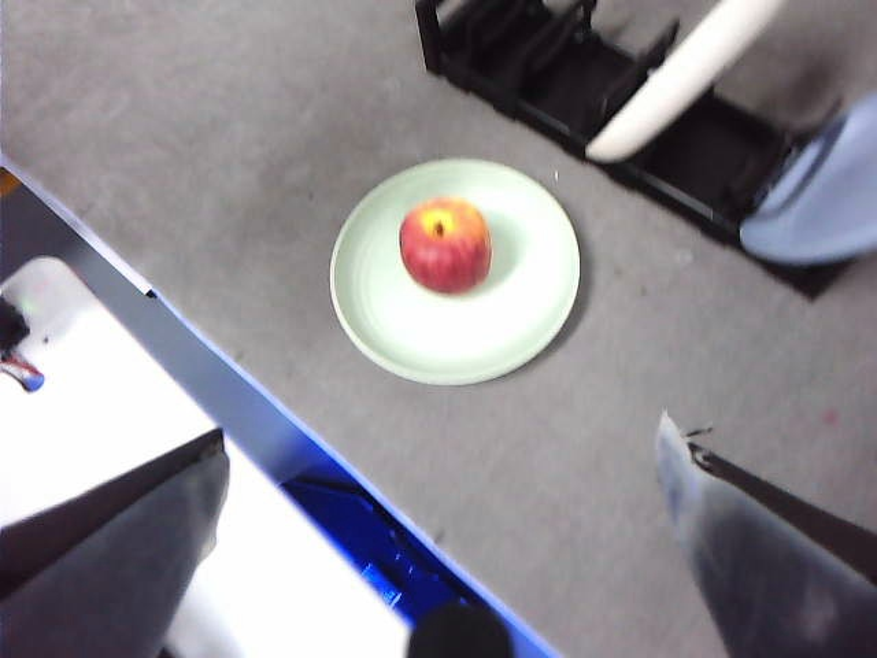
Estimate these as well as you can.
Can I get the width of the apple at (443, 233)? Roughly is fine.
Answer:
Around 7 centimeters
